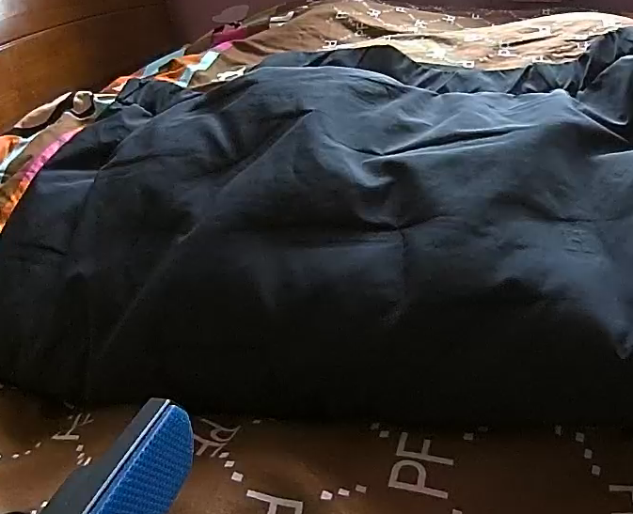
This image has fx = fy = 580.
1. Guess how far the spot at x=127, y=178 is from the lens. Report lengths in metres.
around 0.328m
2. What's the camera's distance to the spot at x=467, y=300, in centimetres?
around 23.1cm
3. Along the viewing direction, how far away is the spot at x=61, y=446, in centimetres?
around 28.7cm
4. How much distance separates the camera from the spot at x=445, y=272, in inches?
around 9.3in
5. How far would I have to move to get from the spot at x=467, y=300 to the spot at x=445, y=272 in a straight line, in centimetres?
around 1.5cm
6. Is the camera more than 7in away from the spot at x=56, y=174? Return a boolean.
true
